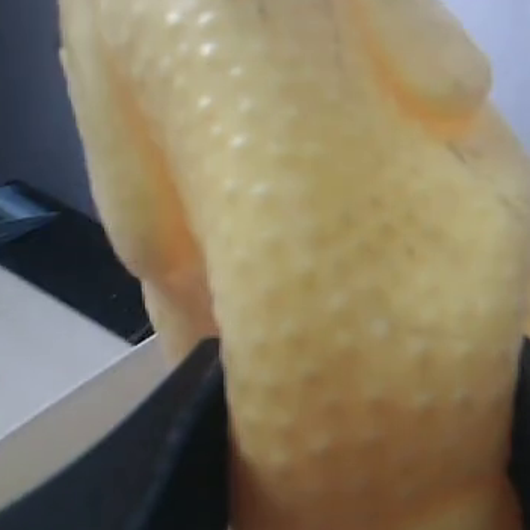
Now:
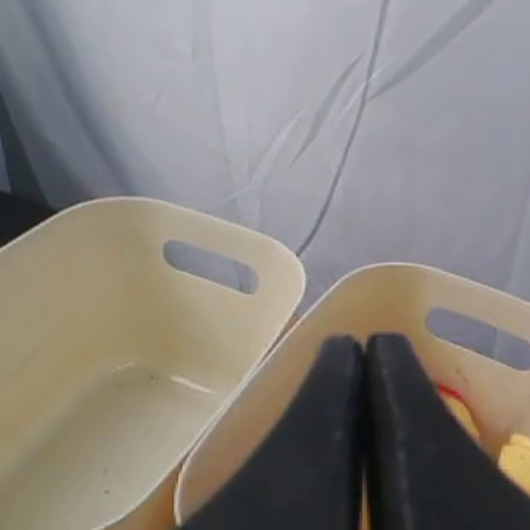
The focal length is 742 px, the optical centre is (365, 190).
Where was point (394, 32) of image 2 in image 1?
out of view
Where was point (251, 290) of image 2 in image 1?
hidden
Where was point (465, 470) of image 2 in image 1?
on the gripper
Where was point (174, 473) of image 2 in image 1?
out of view
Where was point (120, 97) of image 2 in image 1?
hidden
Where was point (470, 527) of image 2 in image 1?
on the gripper
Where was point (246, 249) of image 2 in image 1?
hidden
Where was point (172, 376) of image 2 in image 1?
hidden
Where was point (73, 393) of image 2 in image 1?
hidden
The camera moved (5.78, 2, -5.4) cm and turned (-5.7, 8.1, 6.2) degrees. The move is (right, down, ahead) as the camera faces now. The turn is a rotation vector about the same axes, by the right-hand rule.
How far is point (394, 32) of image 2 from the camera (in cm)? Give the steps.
Same point in image 1: out of view, so can't triangulate
Depth by eye ~ 56.5 cm
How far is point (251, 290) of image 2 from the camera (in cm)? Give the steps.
Same point in image 1: hidden, so can't triangulate
Depth by eye ~ 53.1 cm
